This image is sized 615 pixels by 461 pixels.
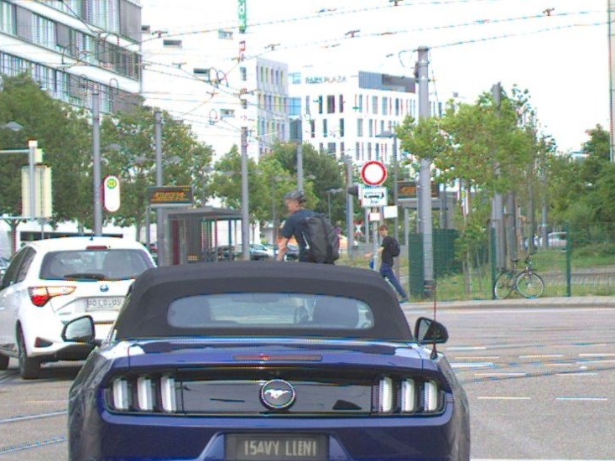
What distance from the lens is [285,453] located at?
12.6 meters

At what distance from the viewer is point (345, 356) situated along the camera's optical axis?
42.0ft

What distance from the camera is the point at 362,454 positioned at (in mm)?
12378

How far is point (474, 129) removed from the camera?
7129 cm

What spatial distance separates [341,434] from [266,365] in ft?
1.47

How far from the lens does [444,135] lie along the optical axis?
71.7 metres

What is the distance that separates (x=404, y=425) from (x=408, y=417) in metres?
0.10

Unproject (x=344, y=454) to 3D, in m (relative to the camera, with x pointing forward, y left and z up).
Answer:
(12.57, -0.16, -0.97)

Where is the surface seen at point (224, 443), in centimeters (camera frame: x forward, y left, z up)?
(1244, 36, -92)

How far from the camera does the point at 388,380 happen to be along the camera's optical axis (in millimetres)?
12623

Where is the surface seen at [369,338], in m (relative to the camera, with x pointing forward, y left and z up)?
(13.02, -0.28, -0.48)

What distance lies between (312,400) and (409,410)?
17.5 inches

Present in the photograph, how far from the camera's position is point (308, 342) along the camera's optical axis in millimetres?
13054

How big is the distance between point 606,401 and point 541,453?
17.9 feet

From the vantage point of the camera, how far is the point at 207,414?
1247cm

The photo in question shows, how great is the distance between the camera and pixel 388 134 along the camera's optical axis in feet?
218
